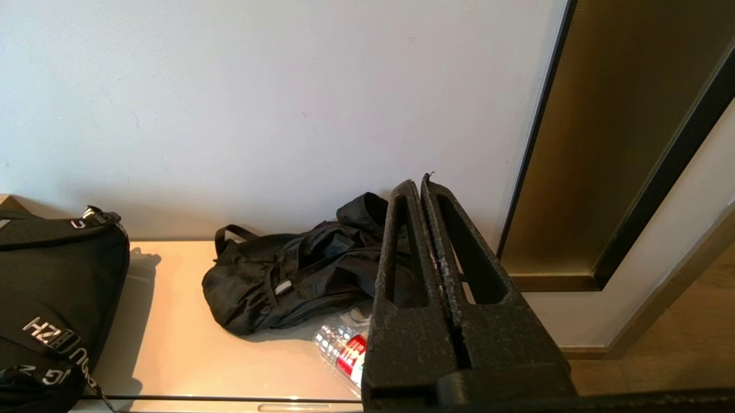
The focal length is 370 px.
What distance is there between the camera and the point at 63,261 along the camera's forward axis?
0.612 metres

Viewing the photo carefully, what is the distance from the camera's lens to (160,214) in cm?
81.1

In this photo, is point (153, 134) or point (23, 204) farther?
point (23, 204)

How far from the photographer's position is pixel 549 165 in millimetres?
676

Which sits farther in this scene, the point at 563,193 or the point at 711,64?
the point at 563,193

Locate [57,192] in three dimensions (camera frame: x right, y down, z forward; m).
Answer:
(-0.661, -0.035, 0.771)

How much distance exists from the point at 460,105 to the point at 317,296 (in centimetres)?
38.2

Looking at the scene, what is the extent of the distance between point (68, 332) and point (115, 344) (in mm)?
165

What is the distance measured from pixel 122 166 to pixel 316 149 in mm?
390

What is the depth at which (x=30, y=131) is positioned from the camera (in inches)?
25.98

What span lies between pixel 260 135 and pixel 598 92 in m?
0.553

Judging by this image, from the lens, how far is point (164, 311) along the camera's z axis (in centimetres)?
72.8

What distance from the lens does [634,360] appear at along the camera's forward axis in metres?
1.410

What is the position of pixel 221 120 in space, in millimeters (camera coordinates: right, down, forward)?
(-253, -150, 626)

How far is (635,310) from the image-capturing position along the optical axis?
1077 mm

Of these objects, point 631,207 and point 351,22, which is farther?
point 631,207

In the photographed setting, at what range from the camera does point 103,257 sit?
66.5cm

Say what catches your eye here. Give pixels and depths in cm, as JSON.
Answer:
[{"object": "plastic bottle", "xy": [341, 347], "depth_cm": 59.5}, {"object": "crumpled black bag", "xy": [287, 275], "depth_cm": 67.4}]
